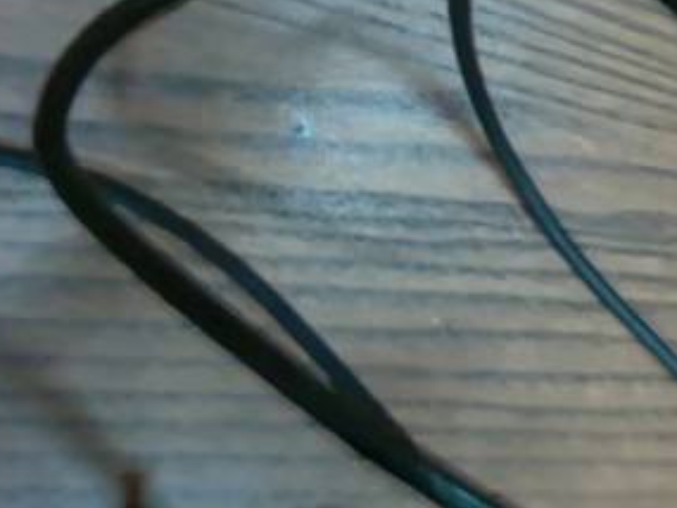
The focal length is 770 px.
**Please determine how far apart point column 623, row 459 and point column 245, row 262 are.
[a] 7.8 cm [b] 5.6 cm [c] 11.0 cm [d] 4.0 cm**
c

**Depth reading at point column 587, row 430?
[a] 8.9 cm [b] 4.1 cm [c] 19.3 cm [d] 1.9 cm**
c

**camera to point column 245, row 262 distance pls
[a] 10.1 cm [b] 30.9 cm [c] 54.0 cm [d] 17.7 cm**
d

